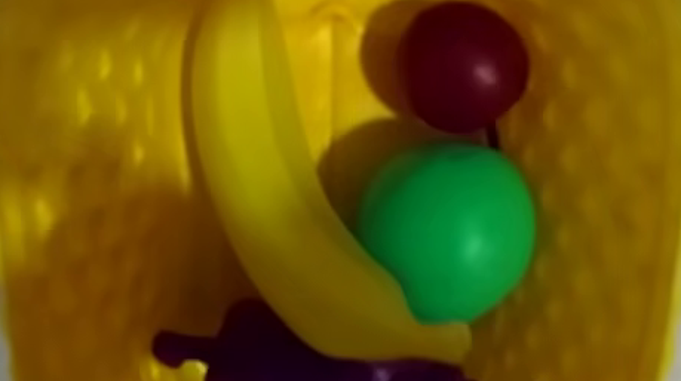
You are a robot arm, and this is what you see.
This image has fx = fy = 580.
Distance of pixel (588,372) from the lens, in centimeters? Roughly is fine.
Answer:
Looks like 18 centimeters.
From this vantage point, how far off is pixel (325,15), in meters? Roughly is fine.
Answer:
Pixel (325,15) sits about 0.21 meters away.
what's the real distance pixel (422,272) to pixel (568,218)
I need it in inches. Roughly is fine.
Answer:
Around 2 inches.
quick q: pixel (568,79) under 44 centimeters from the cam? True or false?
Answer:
True.
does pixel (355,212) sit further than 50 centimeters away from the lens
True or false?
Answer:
False.
